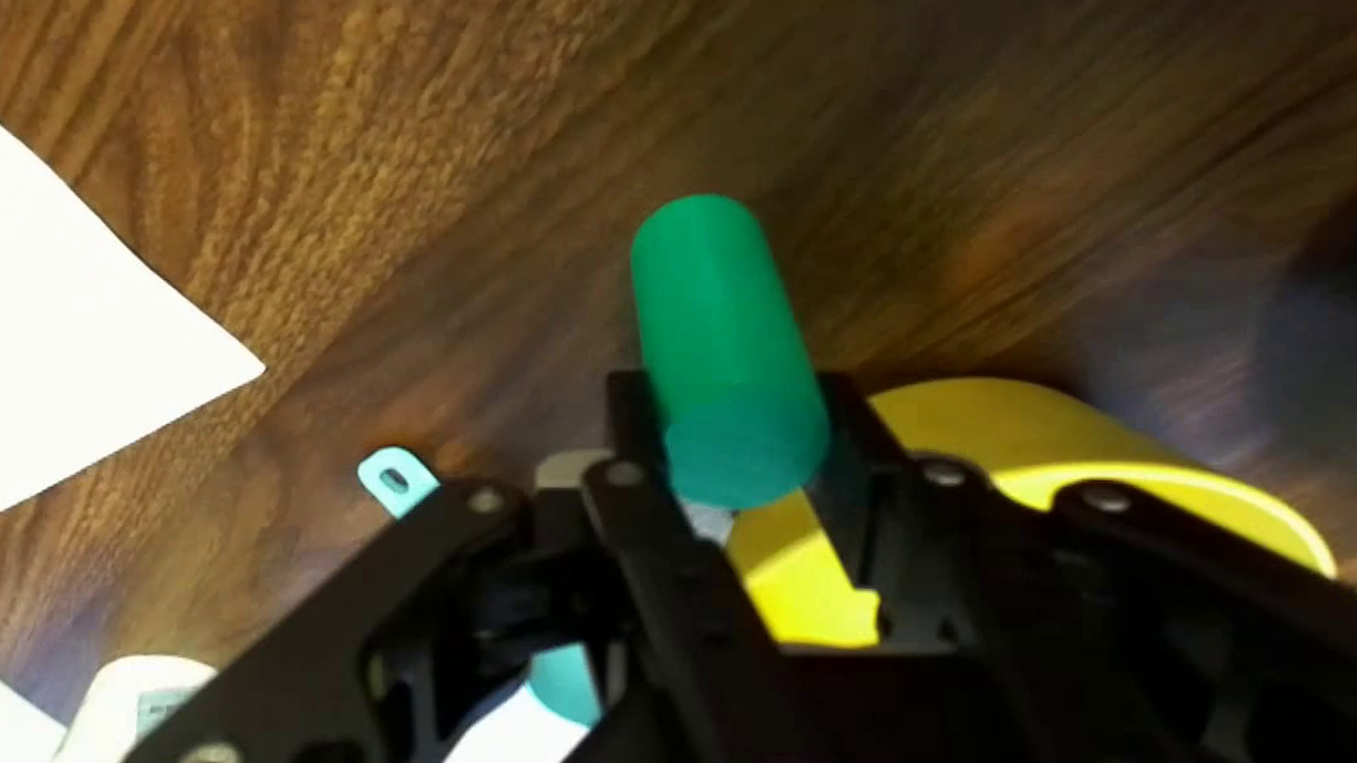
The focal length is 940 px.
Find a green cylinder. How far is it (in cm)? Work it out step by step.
Pixel: (727, 359)
Edges: (646, 369), (799, 333)
Apparent size = sqrt((799 - 646)^2 + (369 - 333)^2) = 157 px
True size ≈ 2.7 cm
Distance from the camera = focal length * true size / apparent size = 940 * 2.7 / 157 = 16.2 cm
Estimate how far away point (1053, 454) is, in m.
0.219
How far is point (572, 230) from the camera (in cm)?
24.8
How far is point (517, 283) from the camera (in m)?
0.259
